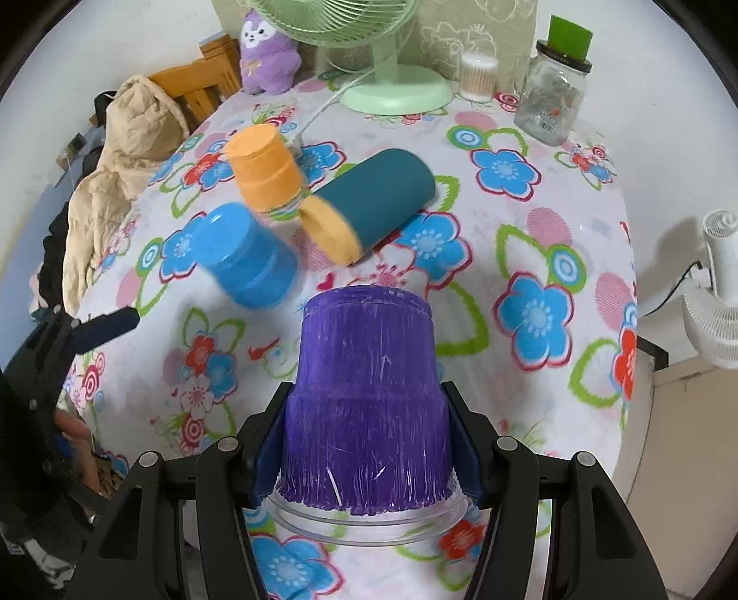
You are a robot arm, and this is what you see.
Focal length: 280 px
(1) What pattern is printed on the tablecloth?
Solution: Colourful flowers and leaves
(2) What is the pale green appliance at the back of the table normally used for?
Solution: It blows air to keep people cool.
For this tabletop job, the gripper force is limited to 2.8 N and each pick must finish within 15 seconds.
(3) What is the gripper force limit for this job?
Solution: 2.8 N
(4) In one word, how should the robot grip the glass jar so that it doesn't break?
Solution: Gently
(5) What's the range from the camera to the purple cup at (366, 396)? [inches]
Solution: 3.1
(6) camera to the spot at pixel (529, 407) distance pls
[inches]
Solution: 7.2
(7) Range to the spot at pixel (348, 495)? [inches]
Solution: 2.6
